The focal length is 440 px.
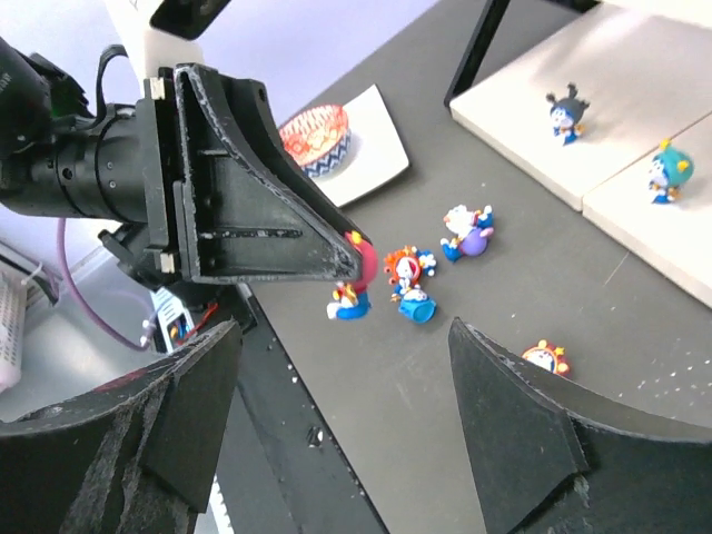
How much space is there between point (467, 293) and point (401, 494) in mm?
187

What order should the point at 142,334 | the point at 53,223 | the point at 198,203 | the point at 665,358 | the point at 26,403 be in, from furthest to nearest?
the point at 53,223
the point at 26,403
the point at 142,334
the point at 665,358
the point at 198,203

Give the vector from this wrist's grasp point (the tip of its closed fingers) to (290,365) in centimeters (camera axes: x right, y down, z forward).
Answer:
(-6.4, 7.9, 30.9)

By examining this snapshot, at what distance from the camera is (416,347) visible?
0.41 m

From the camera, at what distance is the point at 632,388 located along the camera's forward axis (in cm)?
31.7

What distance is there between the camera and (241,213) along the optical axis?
0.21m

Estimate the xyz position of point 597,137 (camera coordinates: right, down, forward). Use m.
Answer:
(0.238, -0.131, 0.424)

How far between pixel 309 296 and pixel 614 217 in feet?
1.03

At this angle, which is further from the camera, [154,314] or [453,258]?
[154,314]

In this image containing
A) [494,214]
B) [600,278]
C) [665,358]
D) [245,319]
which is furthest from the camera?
[245,319]

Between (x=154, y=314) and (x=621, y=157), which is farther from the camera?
(x=154, y=314)

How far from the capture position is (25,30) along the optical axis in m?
0.57

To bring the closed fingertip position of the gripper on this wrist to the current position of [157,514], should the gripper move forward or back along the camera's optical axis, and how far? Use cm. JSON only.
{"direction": "back", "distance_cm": 6.5}

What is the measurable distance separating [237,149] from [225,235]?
0.04 m

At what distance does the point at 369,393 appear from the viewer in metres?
0.40

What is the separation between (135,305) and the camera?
0.63m

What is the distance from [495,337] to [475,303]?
0.04 meters

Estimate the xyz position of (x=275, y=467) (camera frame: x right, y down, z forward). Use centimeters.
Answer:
(-7.3, 17.9, 39.5)

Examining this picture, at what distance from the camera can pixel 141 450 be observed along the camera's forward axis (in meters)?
0.08

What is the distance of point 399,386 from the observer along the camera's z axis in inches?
15.50

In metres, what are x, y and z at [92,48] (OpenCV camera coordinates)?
(-0.373, -0.315, 0.611)

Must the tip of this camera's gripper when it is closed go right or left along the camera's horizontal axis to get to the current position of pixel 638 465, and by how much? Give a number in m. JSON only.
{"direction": "right", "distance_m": 0.038}

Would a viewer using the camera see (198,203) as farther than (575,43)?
No

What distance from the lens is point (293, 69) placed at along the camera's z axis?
75.8cm

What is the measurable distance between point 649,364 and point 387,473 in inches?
8.57

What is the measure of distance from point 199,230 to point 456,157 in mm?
396

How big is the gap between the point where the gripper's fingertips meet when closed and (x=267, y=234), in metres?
0.08
